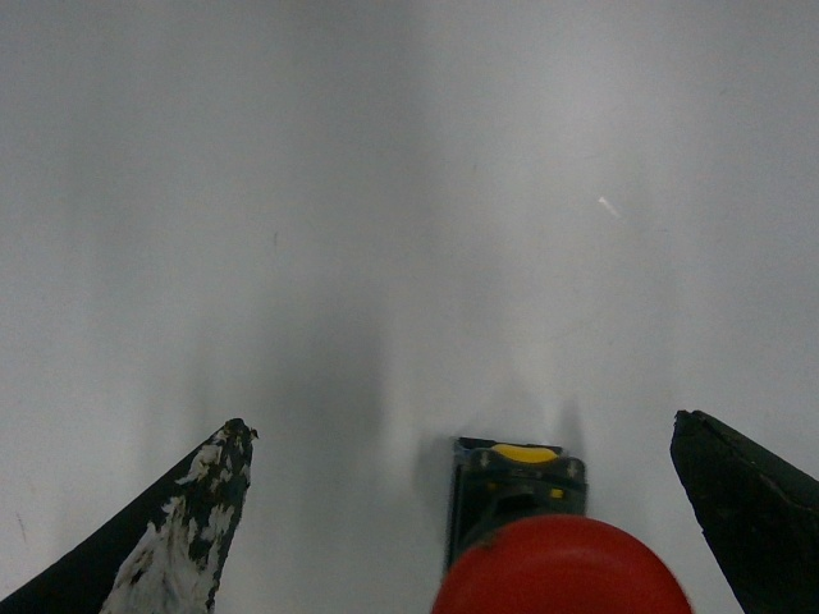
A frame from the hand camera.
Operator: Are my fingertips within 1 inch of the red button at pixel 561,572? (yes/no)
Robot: no
